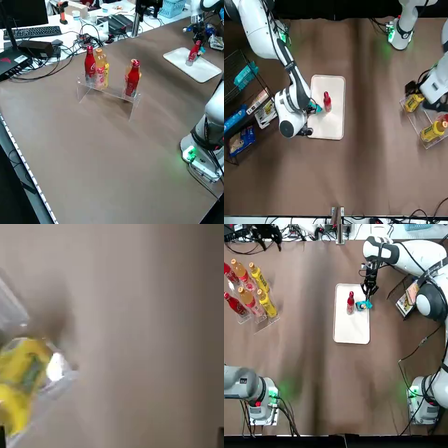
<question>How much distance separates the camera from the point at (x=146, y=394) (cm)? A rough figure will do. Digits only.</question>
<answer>56</answer>
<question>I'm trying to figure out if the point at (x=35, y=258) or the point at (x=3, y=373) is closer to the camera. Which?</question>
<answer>point at (x=3, y=373)</answer>
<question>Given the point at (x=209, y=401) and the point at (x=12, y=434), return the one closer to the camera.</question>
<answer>point at (x=12, y=434)</answer>
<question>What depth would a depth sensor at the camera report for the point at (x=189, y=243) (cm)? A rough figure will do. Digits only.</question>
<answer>48</answer>
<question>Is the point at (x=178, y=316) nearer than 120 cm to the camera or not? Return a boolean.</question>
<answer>True</answer>
